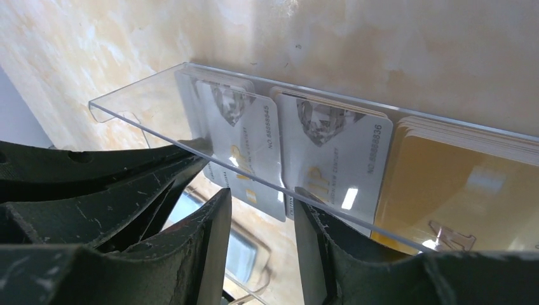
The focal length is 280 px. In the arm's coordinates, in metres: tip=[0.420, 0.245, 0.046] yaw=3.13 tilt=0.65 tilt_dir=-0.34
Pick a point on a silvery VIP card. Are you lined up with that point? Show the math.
Silvery VIP card: pixel (335, 139)
Where the gripper would land if lowered straight down: (274, 180)
Offset right in the image: about 0.030 m
Offset up in the image: about 0.038 m
Image right, in the arm's axes = (cos(yaw), sin(yaw)) = (cos(3.13), sin(3.13)) = (-1.000, 0.012)
Image up, in the arm's axes = (-sin(yaw), cos(yaw)) = (-0.012, -1.000)
Move = offset right * image right + offset up * image up = 0.030 * (-1.000, 0.012) + 0.038 * (-0.012, -1.000) = (-0.030, -0.038) m
Goal = tip + move = (0.420, 0.245) + (-0.030, -0.038) = (0.390, 0.207) m
Distance to move = sqrt((-0.030)^2 + (-0.038)^2) = 0.048 m
Lined up (within 0.02 m)? 0.048 >= 0.02, so no
